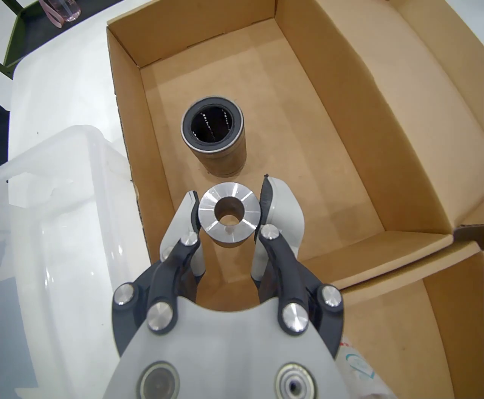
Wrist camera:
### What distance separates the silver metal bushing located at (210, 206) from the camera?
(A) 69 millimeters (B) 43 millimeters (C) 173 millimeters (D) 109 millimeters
D

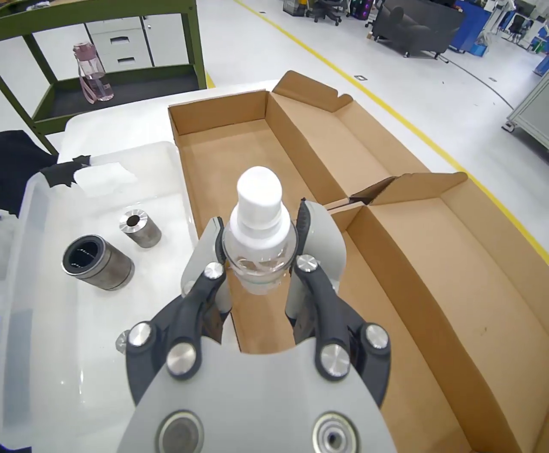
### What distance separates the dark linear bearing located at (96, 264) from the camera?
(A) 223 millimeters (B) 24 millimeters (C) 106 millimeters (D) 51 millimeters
A

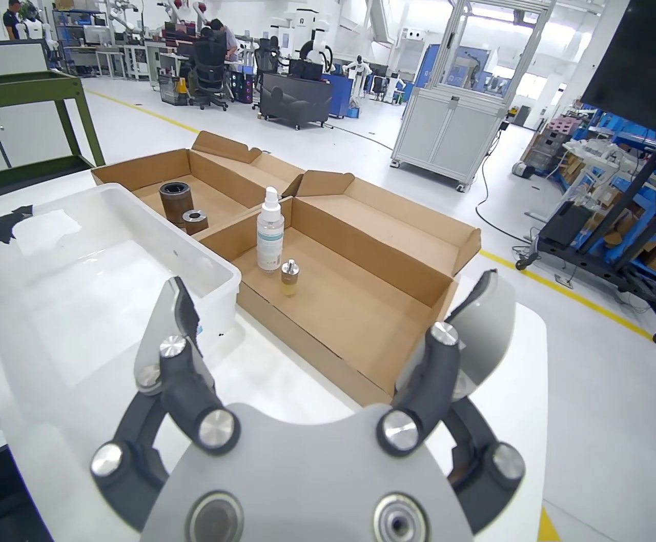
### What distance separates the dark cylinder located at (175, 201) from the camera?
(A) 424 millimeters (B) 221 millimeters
A

